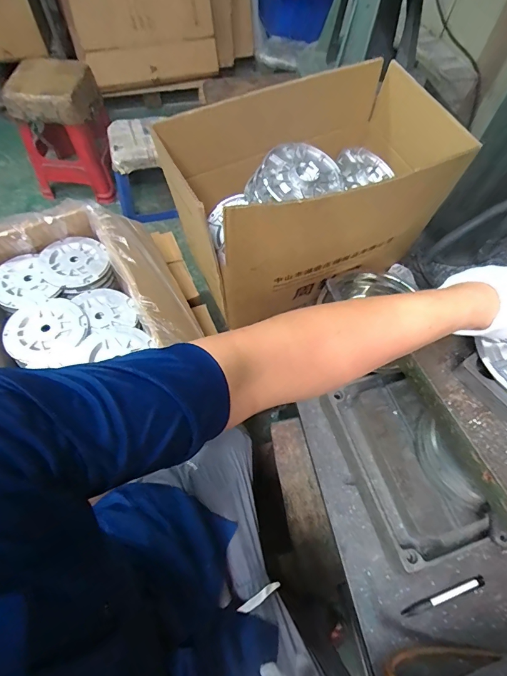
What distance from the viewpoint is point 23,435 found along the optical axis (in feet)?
0.67

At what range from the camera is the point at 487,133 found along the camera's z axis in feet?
2.41

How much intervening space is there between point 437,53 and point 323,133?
2.991ft

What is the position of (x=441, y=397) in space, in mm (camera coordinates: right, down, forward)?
(198, 62, 401)

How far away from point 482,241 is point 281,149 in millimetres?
581

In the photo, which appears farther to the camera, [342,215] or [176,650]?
[342,215]

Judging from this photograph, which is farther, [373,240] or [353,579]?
[373,240]

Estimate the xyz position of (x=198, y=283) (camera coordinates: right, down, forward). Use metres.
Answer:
(-0.252, -0.246, 1.725)

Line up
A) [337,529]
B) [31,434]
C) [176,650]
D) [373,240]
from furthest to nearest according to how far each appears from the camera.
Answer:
[373,240] → [337,529] → [176,650] → [31,434]

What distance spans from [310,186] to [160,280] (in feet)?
1.01

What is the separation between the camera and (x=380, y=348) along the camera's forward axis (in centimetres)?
34.6

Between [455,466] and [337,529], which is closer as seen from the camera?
[455,466]

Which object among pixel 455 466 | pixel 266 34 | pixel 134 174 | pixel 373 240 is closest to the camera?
pixel 455 466

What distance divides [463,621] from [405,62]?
3.336 feet

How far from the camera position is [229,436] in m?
0.70

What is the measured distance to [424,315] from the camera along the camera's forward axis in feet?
1.11

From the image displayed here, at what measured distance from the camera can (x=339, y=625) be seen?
99.4 cm

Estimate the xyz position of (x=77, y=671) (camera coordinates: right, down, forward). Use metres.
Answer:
(-0.095, 0.180, 0.204)

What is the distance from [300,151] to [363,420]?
1.522 feet

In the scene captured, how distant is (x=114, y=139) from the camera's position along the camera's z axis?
1.56 metres

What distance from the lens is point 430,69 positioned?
121.7 centimetres

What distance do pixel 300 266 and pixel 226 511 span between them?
1.441 ft

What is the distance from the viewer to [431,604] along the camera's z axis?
570 millimetres
